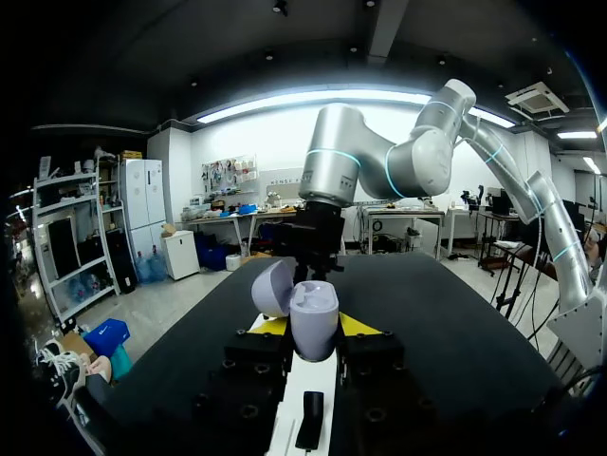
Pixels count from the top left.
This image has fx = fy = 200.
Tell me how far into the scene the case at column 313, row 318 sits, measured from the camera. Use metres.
The depth is 0.092 metres.
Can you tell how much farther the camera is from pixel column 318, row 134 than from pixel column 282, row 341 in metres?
Something like 0.230 metres.
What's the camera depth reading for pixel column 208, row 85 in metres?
2.031 metres or so.
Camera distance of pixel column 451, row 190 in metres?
Roughly 2.678 metres from the viewpoint.
